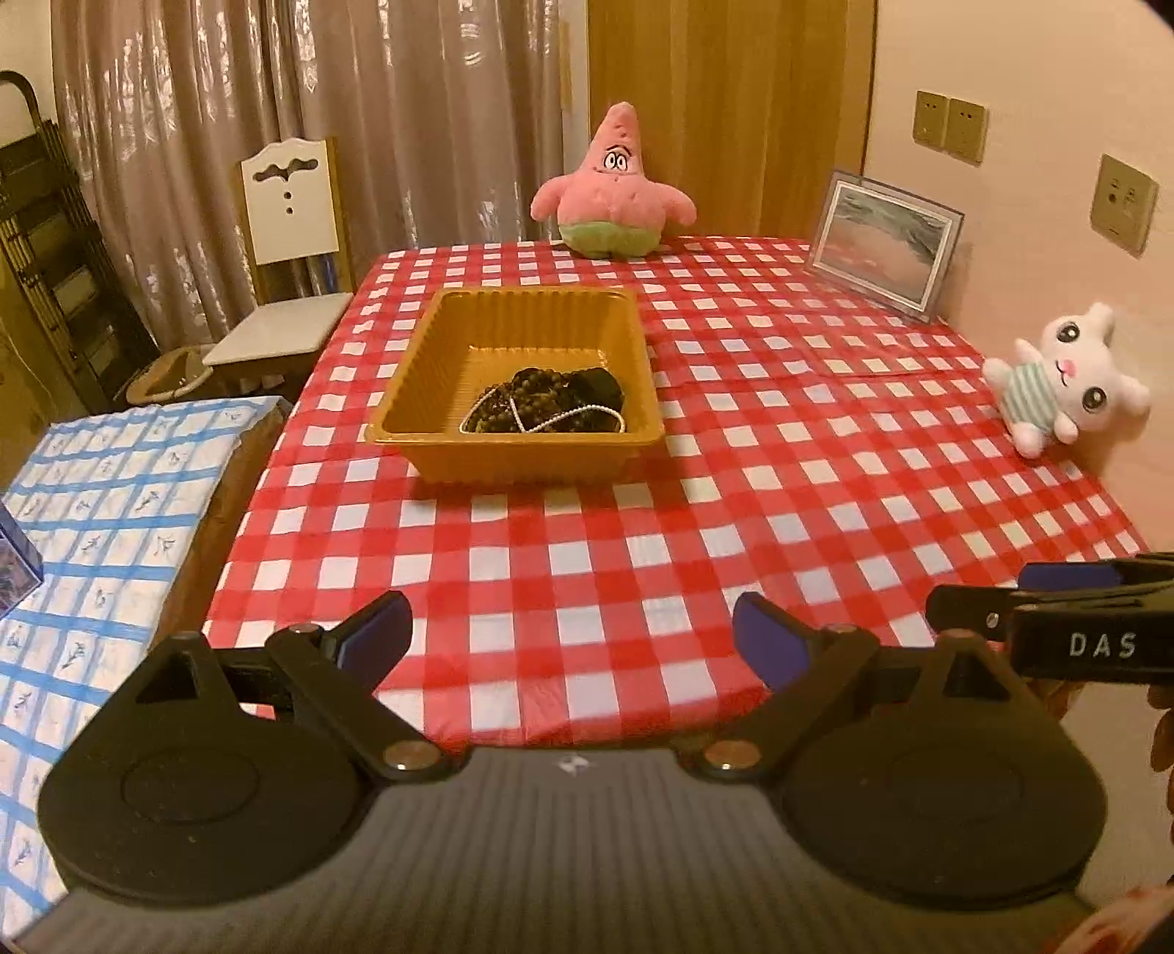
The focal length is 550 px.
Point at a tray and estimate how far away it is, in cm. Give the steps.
Pixel: (412, 410)
Opposite edges: (385, 392), (653, 384)
Apparent span = sqrt((653 - 385)**2 + (392 - 384)**2) = 268 px
Real span ~ 21.1 cm
Depth = focal length * real span / apparent span = 550 * 21.1 / 268 = 43.3 cm
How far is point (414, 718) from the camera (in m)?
0.27
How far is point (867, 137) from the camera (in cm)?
74.5
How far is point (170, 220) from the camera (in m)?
1.41
